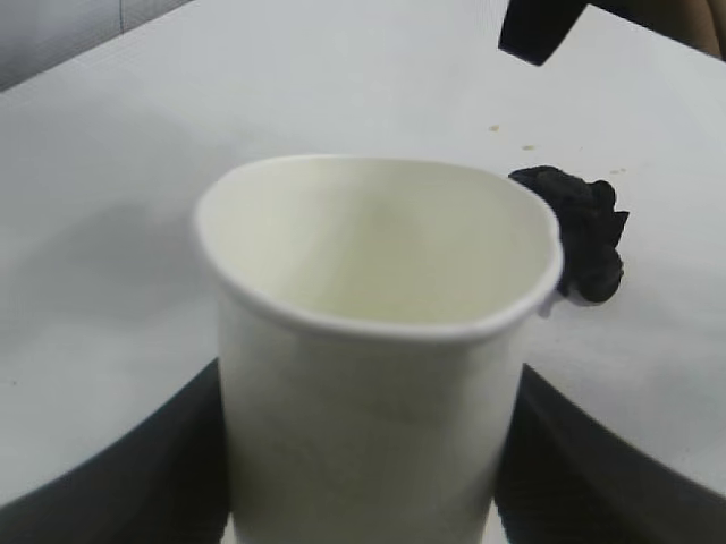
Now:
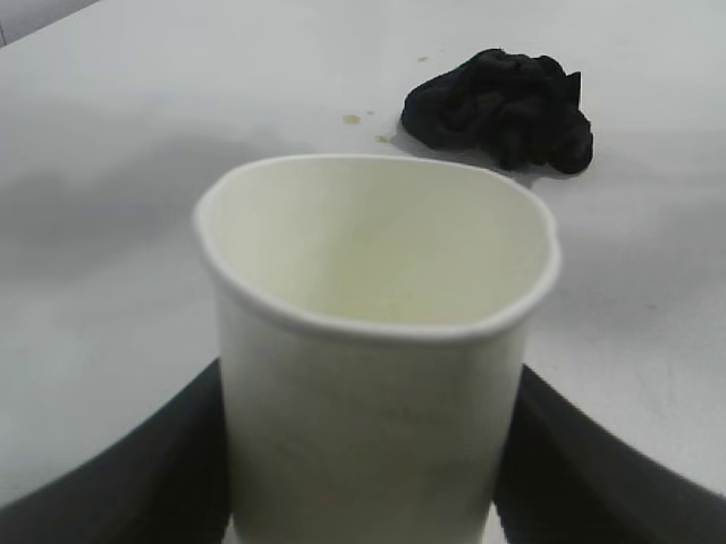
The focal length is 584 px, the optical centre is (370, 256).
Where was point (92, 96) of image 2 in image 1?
[186, 121]
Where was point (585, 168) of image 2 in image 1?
[609, 298]
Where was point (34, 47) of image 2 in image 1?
[144, 47]
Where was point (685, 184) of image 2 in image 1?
[698, 335]
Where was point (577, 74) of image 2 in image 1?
[624, 213]
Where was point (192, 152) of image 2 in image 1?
hidden
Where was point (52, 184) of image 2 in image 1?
[138, 221]
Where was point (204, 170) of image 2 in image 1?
hidden
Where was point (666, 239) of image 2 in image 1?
[656, 396]
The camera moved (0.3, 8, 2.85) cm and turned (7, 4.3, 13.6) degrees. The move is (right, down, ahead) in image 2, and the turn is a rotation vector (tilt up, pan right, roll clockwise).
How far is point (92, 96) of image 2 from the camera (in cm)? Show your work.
Match in image 1: (186, 121)
Lens distortion: small
Without the rotation = (186, 121) rotated by (-7, -4.3, -13.6) degrees = (122, 244)
Shift in y = 244 - 96 = 148 px
Pixels from centre = 244 - 256 = -12 px
Depth = (focal length · move down - pixels from centre · move ahead) / shift = (584 · 8 - (-12) · 2.85) / 148 = (4672 - (-34.2)) / 148 = 4706.2 / 148 = 31.8 cm
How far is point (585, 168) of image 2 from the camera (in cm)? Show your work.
Match in image 1: (609, 298)
Lens distortion: small
Without the rotation = (609, 298) rotated by (-7, -4.3, -13.6) degrees = (573, 316)
Shift in y = 316 - 168 = 148 px
Pixels from centre = 316 - 256 = 60 px
Depth = (focal length · move down - pixels from centre · move ahead) / shift = (584 · 8 - 60 · 2.85) / 148 = (4672 - 171) / 148 = 4501 / 148 = 30.4 cm
